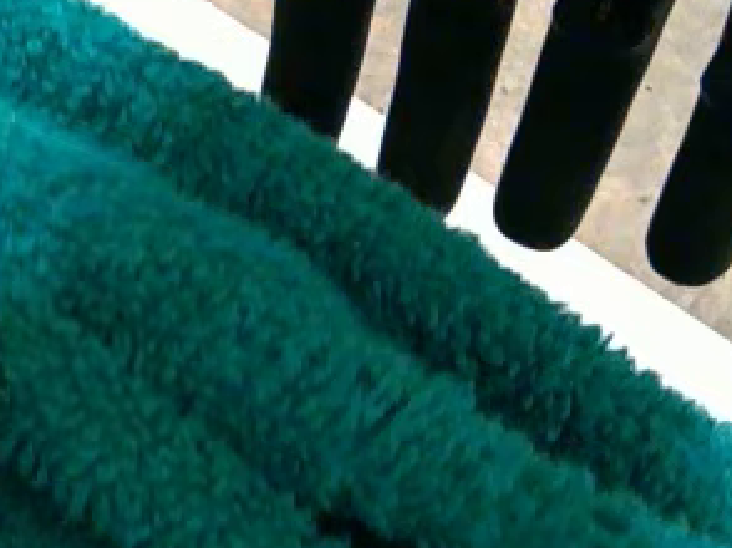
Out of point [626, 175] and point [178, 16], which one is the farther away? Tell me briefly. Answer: Point [178, 16] is deeper.
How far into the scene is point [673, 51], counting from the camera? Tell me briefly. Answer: Roughly 0.537 metres from the viewpoint.
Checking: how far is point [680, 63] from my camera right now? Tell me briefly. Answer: The depth is 0.534 metres.
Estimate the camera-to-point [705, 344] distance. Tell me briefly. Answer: The camera is 0.484 metres from point [705, 344].
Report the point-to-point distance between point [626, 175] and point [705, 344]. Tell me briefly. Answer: I'd say 0.111 metres.
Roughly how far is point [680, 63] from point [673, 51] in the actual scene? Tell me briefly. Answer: They're about 0.008 metres apart.
